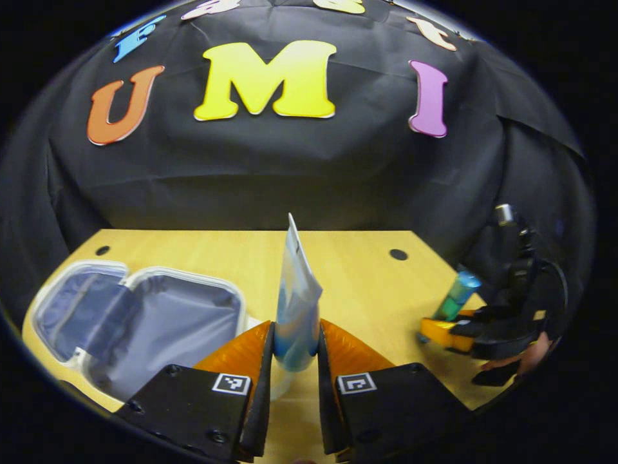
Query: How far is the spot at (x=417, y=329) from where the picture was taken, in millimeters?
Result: 286
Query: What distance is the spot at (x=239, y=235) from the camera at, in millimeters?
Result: 519
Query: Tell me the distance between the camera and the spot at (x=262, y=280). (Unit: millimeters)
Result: 380
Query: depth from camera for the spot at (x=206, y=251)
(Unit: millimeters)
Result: 442
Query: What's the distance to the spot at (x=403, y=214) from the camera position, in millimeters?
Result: 579
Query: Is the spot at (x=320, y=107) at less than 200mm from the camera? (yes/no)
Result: no
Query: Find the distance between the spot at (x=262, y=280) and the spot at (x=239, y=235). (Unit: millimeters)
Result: 194
